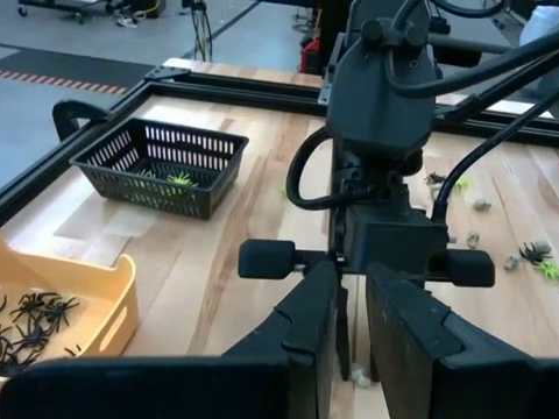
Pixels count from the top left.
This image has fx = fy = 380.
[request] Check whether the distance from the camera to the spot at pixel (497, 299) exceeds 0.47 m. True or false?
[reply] false
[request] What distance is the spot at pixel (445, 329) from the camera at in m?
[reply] 0.064 m
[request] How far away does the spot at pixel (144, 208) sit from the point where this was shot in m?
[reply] 0.428 m
